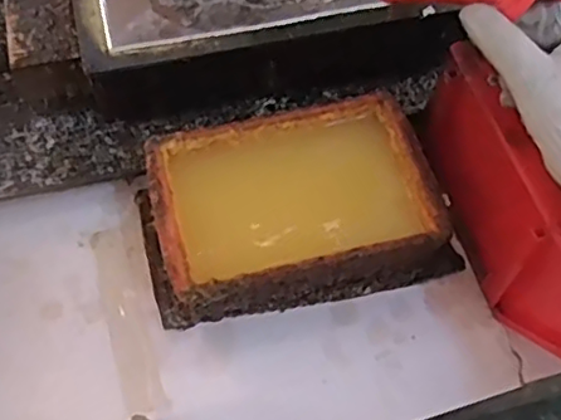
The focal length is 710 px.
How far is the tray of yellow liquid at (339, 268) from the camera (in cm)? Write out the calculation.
Opposite edges: (142, 240), (436, 181)
True size ≈ 22.6 cm
Size in the image = sqrt((436 - 142)^2 + (240 - 181)^2) = 300 px
Depth = focal length * true size / size in the image = 710 * 22.6 / 300 = 53.5 cm
